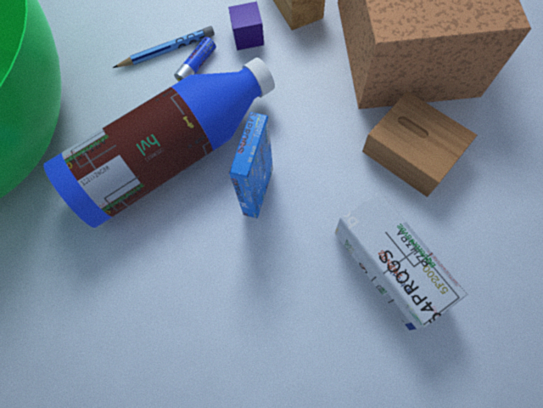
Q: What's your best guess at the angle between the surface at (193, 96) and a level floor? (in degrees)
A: approx. 7°
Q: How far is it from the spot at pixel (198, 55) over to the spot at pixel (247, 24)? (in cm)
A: approx. 5.3cm
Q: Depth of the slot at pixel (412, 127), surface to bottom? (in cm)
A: approx. 0.3cm
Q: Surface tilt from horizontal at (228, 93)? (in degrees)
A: approx. 39°
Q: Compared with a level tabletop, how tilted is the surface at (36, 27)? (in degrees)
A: approx. 88°
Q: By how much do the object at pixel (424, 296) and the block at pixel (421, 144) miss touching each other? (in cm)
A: approx. 3.8cm
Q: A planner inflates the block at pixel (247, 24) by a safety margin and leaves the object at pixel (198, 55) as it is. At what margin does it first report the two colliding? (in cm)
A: approx. 1.9cm
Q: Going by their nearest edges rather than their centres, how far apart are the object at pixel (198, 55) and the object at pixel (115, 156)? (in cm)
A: approx. 2.8cm
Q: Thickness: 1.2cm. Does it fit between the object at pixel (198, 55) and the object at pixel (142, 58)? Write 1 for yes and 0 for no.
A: 0
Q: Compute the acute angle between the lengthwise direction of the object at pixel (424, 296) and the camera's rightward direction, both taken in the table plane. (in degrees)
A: approx. 56°
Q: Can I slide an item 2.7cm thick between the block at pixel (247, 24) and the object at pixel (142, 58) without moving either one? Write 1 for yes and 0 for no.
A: 0
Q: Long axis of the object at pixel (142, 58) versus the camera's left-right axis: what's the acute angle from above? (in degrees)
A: approx. 24°
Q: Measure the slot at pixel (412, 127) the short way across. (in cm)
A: approx. 0.9cm
